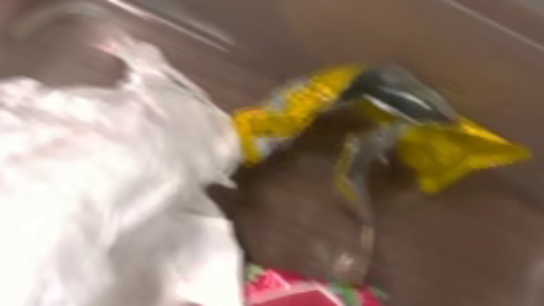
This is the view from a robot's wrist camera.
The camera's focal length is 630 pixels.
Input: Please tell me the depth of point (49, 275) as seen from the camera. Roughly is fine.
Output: It's about 18 cm away.
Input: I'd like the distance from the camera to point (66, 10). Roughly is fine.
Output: Roughly 27 cm from the viewpoint.
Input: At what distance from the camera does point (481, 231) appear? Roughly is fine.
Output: It's 27 cm away.
